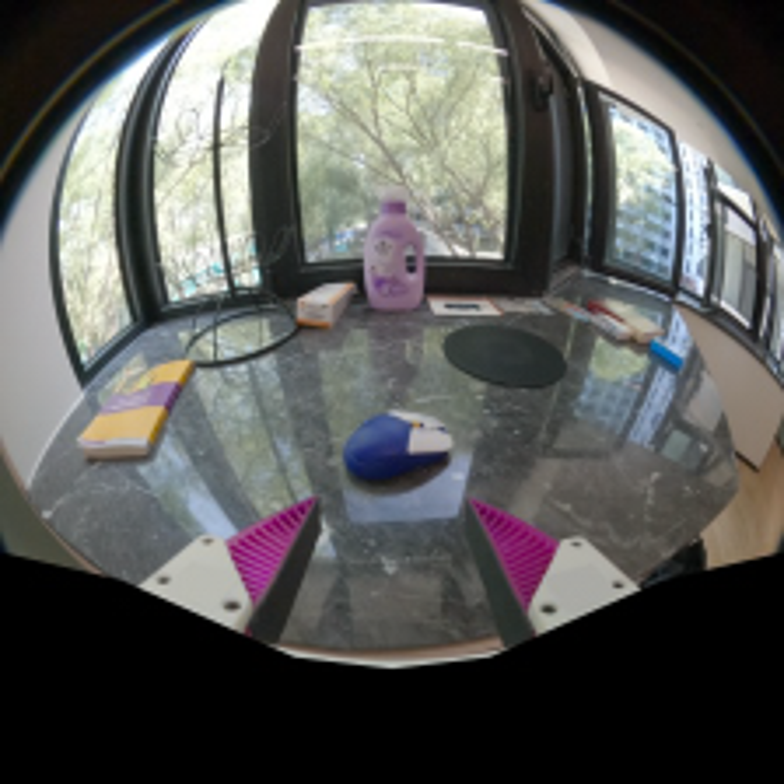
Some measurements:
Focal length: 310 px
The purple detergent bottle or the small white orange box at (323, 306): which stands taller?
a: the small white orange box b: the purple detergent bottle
b
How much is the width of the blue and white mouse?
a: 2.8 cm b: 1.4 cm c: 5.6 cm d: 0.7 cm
c
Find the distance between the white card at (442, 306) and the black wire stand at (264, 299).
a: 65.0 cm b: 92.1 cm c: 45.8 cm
c
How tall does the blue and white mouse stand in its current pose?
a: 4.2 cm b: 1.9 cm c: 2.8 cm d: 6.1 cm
a
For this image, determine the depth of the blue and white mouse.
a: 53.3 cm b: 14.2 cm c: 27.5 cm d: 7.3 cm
c
